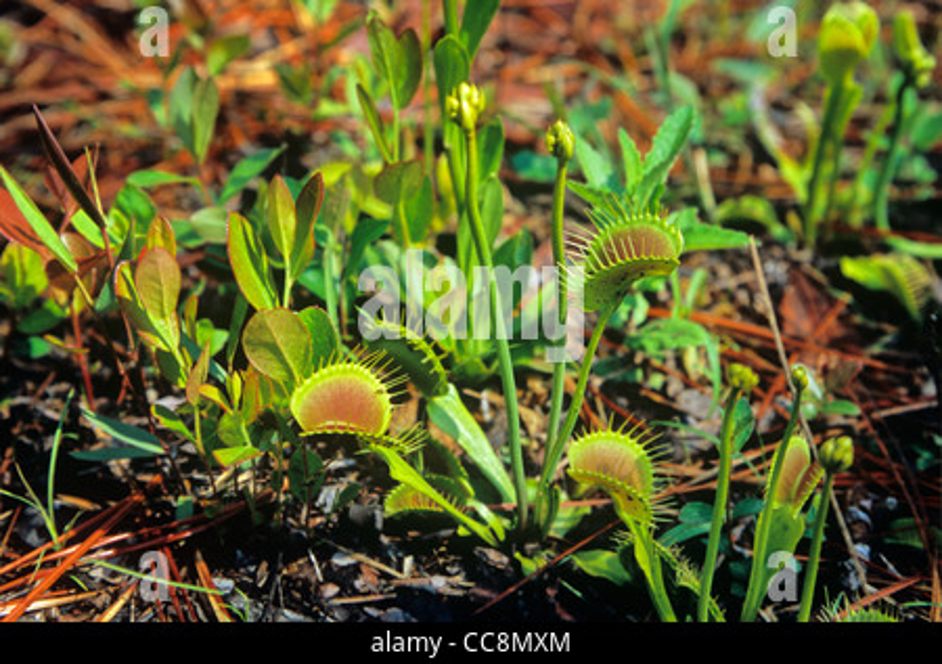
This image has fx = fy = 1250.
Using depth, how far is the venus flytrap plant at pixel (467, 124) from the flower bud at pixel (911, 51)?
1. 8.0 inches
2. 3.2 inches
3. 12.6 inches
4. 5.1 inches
1.
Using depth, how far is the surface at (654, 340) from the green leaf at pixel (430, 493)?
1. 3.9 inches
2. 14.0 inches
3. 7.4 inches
1.
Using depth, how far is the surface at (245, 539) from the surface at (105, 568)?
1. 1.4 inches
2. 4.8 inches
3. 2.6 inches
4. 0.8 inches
1.
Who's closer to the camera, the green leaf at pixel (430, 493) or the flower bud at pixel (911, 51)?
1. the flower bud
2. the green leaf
2.
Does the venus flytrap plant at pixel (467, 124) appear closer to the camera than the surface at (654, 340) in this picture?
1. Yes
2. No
1.
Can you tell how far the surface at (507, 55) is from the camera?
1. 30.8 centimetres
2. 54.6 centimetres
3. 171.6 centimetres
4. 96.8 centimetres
2.
